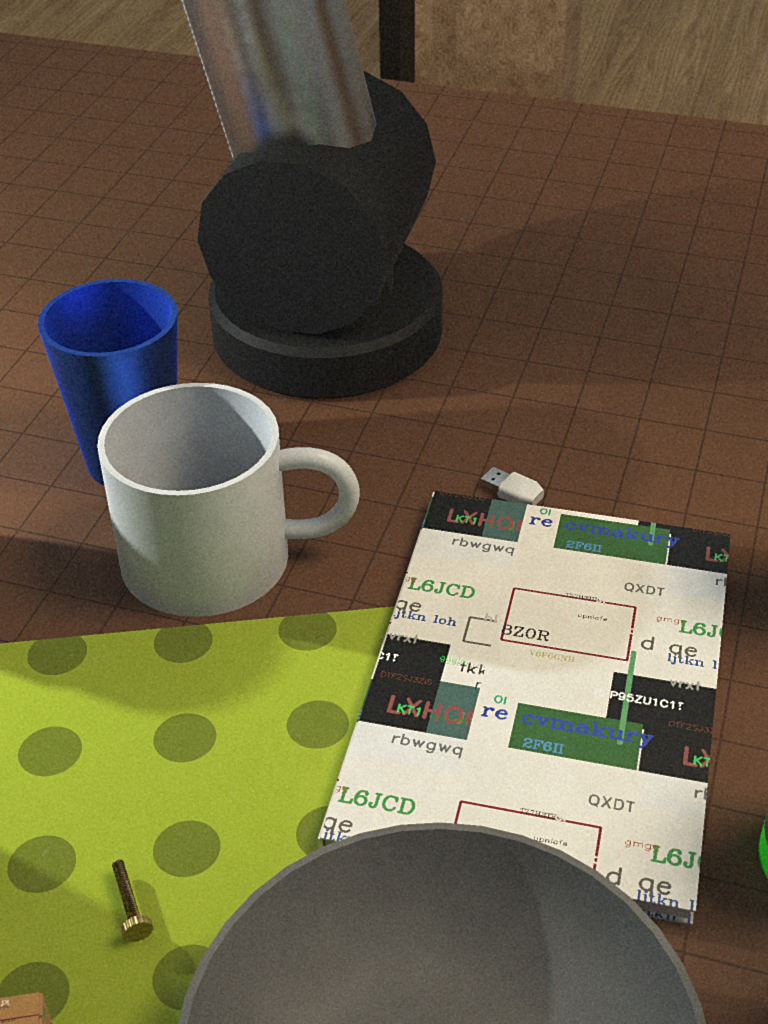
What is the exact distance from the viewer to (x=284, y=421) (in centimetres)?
79.7

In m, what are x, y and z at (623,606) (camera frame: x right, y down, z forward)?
(0.112, 0.044, 0.671)

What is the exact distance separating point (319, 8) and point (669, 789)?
411 mm

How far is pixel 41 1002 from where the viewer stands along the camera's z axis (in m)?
0.501

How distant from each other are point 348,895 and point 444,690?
12.2cm

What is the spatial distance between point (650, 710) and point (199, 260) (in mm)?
457

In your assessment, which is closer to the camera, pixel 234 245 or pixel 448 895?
pixel 448 895

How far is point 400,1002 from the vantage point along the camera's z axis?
52.7cm

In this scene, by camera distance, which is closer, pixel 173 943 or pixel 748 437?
pixel 173 943

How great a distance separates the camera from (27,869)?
1.897 ft

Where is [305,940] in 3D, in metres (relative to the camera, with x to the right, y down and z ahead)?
(-0.029, 0.158, 0.529)

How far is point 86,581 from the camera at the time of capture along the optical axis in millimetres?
703

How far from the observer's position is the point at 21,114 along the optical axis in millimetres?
1087

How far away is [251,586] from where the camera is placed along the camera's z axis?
2.244 feet

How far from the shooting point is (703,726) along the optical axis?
616 millimetres

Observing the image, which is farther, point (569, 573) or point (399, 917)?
point (569, 573)

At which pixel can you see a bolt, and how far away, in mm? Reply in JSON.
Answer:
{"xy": [135, 920], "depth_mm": 546}

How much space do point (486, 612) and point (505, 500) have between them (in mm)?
93

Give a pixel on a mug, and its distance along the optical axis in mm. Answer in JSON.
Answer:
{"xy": [217, 524], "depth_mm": 649}
